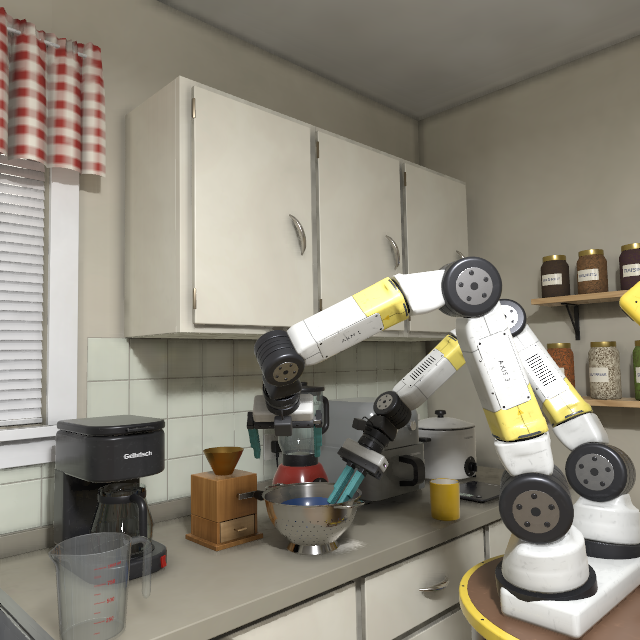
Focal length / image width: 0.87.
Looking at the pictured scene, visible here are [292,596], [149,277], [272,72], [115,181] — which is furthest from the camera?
[272,72]

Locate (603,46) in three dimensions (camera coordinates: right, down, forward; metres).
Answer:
(1.003, -0.968, 1.999)

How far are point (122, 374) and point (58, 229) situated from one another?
0.413 meters

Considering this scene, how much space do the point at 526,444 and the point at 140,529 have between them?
0.777 metres

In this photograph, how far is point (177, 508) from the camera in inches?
63.72

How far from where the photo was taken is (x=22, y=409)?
1391 mm

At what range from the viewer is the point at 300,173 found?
1.619 meters

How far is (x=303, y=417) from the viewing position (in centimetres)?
104.5

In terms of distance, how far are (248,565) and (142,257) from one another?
0.810 meters

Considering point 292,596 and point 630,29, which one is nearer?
point 292,596

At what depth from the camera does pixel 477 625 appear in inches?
38.35

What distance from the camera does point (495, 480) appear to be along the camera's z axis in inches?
79.69

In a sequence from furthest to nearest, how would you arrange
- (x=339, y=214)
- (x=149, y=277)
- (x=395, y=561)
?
(x=339, y=214), (x=149, y=277), (x=395, y=561)

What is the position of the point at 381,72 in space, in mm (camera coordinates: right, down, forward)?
(234, -941, 2149)

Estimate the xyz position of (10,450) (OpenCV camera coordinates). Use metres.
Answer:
(-0.729, 0.307, 1.330)

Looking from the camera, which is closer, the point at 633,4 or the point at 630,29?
the point at 633,4

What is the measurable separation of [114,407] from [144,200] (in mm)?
560

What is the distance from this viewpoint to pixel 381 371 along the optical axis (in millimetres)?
2298

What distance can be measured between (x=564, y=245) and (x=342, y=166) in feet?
3.033

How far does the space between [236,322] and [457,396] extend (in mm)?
1289

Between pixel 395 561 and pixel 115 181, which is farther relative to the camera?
pixel 115 181

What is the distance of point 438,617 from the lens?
4.927ft

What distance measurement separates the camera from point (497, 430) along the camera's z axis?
3.225 ft
